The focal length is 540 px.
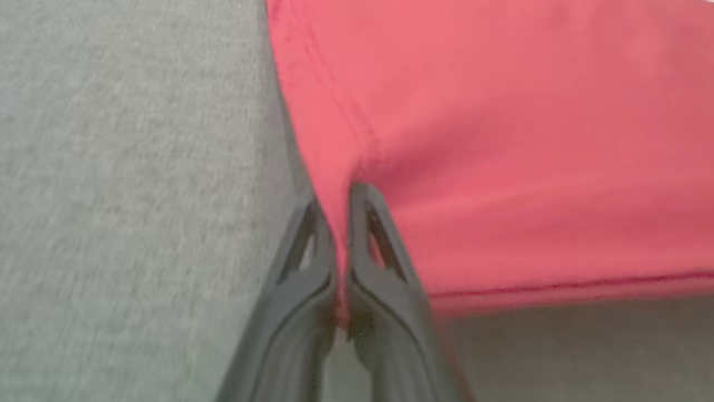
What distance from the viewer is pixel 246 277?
0.139 meters

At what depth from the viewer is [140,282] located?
0.432 ft

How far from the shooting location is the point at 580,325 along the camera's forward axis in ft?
0.491

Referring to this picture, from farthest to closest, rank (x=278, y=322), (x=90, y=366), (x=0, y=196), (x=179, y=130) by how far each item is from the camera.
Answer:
1. (x=179, y=130)
2. (x=0, y=196)
3. (x=90, y=366)
4. (x=278, y=322)

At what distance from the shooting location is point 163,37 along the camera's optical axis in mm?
204

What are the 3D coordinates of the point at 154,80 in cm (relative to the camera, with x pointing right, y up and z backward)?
(-7.1, 4.2, -18.4)

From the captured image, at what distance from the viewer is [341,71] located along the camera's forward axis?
187 mm

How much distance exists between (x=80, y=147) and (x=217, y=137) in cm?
4.0

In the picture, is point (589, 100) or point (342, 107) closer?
point (342, 107)

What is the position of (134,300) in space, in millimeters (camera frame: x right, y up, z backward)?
(-53, -24, -128)

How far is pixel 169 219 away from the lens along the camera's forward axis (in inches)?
5.73

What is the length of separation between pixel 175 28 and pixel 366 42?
78 millimetres

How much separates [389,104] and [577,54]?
3.69 inches

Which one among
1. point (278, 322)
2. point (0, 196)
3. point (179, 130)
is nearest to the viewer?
point (278, 322)

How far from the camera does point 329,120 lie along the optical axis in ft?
0.539

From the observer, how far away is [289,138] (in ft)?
0.578

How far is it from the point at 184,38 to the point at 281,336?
6.62 inches

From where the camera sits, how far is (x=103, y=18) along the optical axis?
0.208 metres

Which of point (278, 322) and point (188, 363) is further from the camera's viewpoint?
point (188, 363)

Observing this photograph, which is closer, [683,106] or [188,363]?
[188,363]

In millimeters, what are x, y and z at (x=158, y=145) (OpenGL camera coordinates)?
(-61, 17, -163)

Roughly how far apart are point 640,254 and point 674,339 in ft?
0.080

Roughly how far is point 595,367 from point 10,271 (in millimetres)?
146
